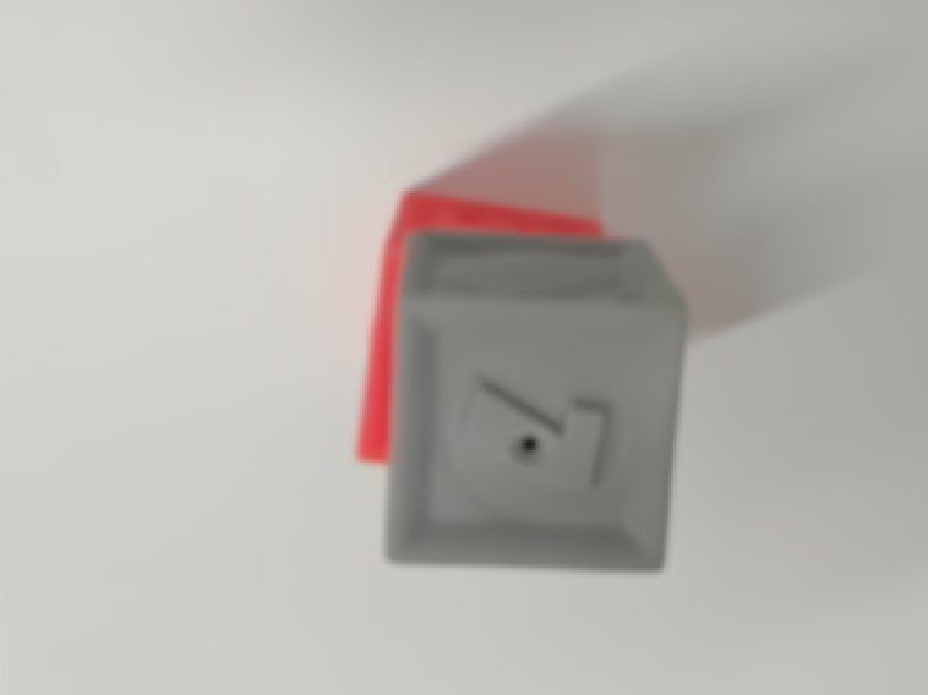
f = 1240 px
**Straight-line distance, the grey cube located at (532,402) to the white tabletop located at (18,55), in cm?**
17 cm

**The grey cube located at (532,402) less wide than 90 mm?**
yep

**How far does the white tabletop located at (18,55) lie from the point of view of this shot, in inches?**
12 in

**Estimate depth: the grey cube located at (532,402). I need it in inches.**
9 in

